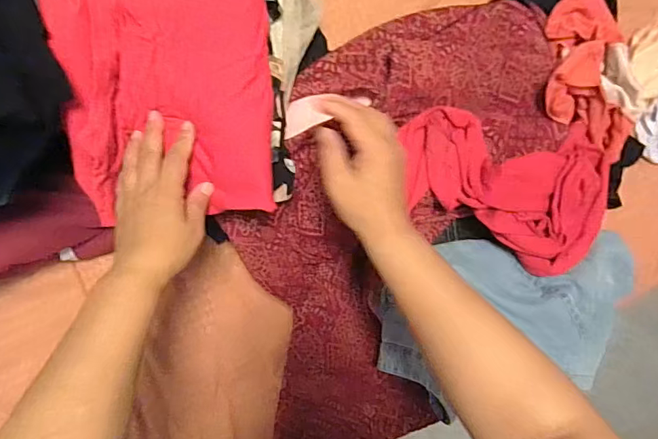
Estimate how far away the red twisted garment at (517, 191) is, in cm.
56.6
